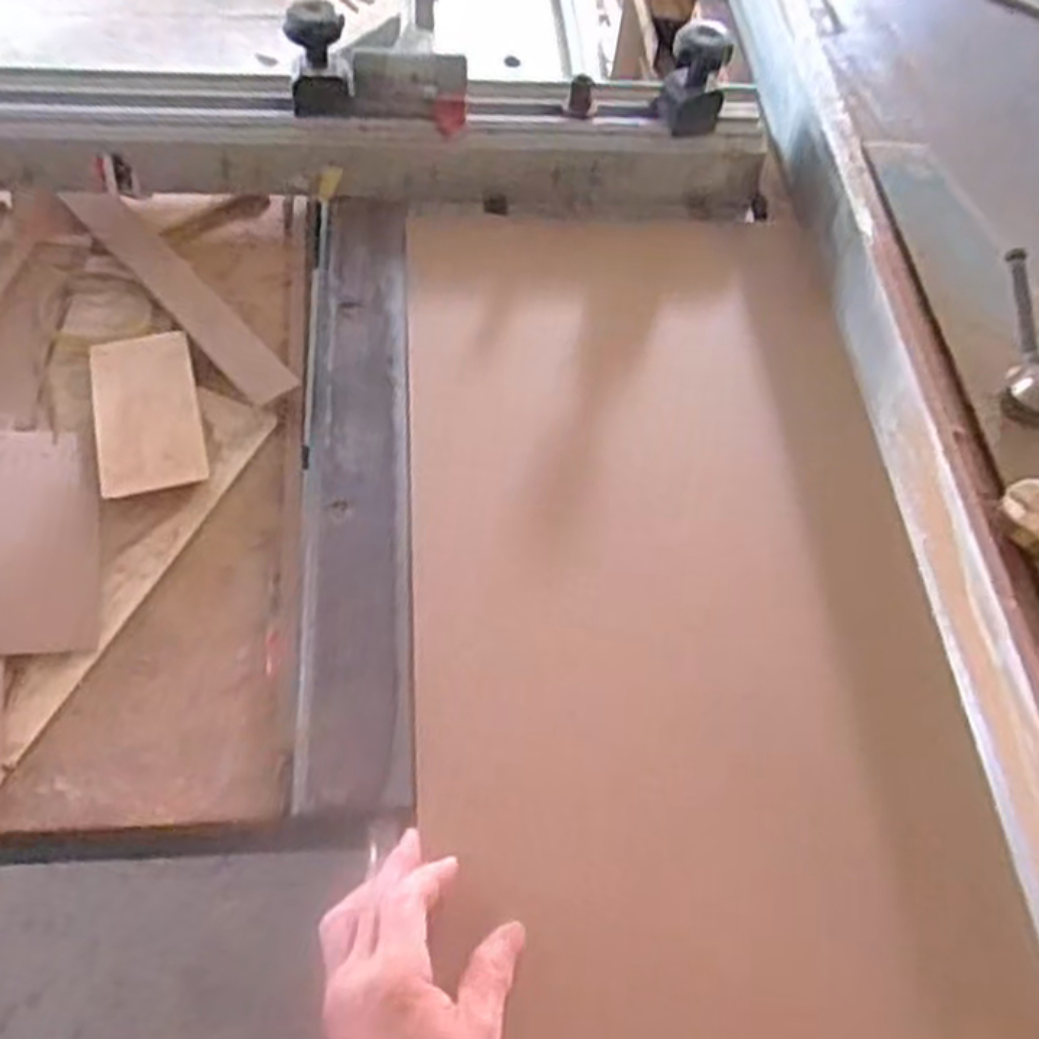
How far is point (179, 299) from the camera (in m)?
0.840
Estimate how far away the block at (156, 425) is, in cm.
77.3
